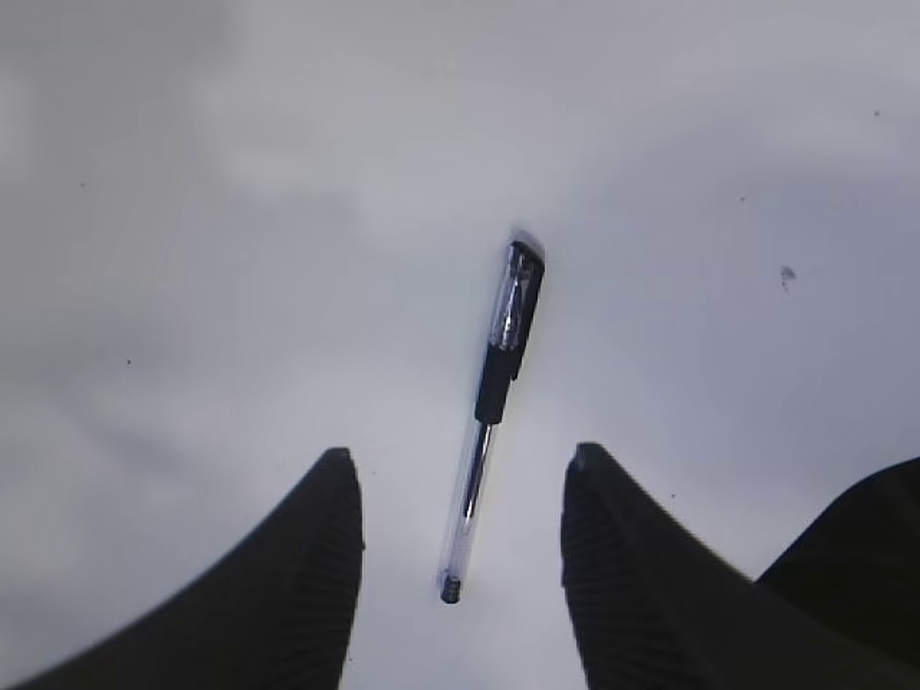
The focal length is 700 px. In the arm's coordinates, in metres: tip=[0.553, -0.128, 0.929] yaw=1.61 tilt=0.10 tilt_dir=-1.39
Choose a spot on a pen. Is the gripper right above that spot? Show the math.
Pen: pixel (519, 288)
Where the gripper would land: (486, 227)
Error right in the picture ≈ 0.012 m
Error up in the picture ≈ -0.018 m
Picture right, in the arm's axes = (cos(yaw), sin(yaw)) = (cos(1.61), sin(1.61)) = (-0.039, 0.999)
Picture up, in the arm's axes = (-sin(yaw), cos(yaw)) = (-0.999, -0.039)
Move = error right × picture right + error up × picture up = 0.012 × (-0.039, 0.999) + (-0.018) × (-0.999, -0.039) = (0.018, 0.013) m
Goal = tip + move = (0.553, -0.128) + (0.018, 0.013) = (0.571, -0.115) m
Length of the move = √(0.018² + 0.013²) = 0.022 m
Lined up (within 0.02 m)? 0.022 ≥ 0.02, so no
